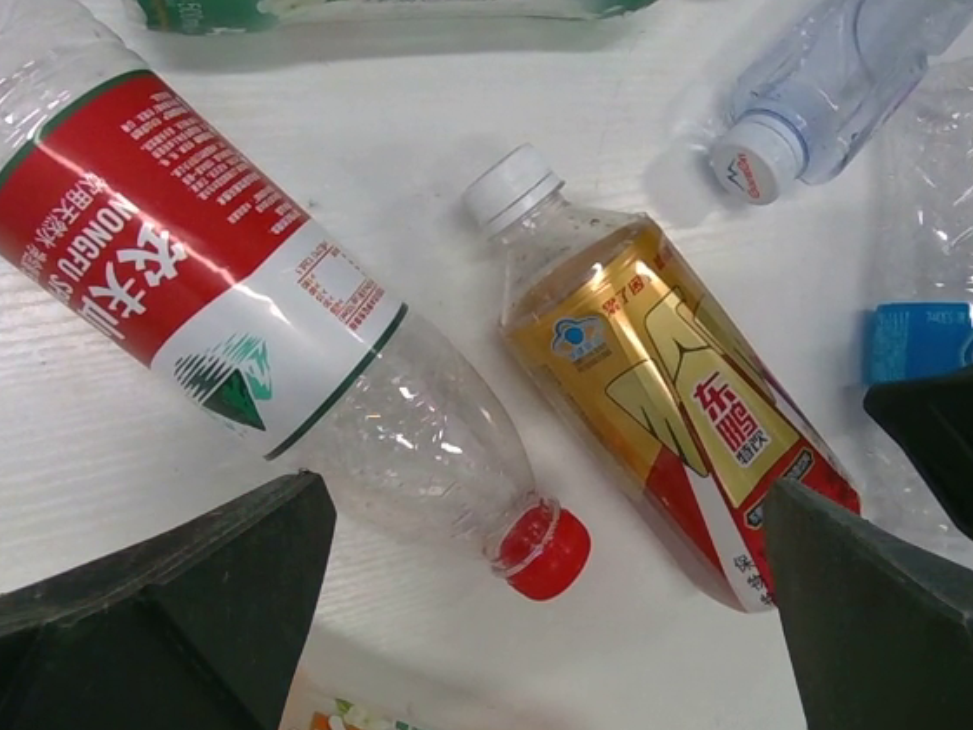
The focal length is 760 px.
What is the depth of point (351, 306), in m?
0.205
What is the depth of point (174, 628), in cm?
9.1
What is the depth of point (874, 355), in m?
0.338
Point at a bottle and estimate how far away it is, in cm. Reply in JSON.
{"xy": [18, 115], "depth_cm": 17.0}
